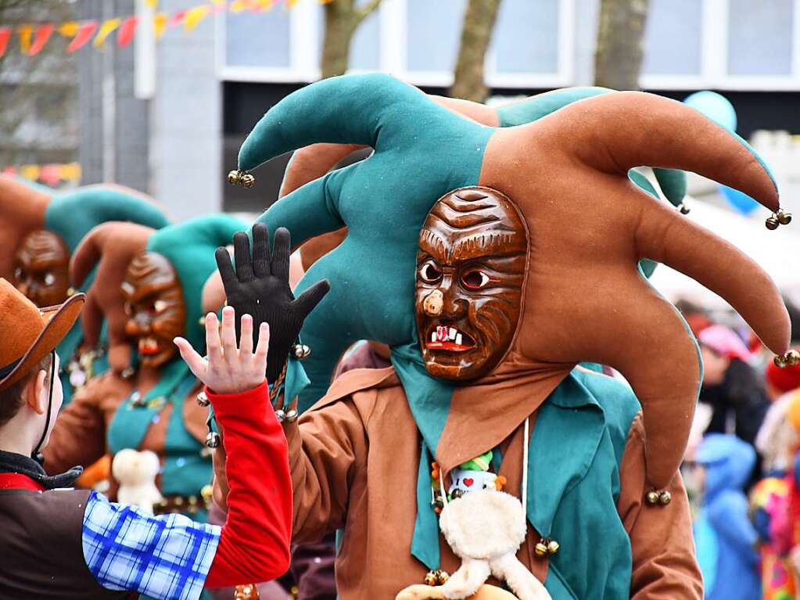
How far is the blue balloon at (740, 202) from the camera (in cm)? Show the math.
Edges: (719, 188), (757, 211)
Real span ≈ 22.5 cm
Span in the image = √((757 - 719)² + (211 - 188)²) = 44 px
Focal length ≈ 2730 px
Depth = focal length × real span / span in the image = 2730 × 22.5 / 44 = 1396.0 cm
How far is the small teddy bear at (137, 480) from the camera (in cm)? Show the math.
Edges: (149, 450), (149, 512)
Real span ≈ 24.4 cm
Span in the image = 512 - 450 = 62 px
Depth = focal length × real span / span in the image = 2730 × 24.4 / 62 = 1074.4 cm
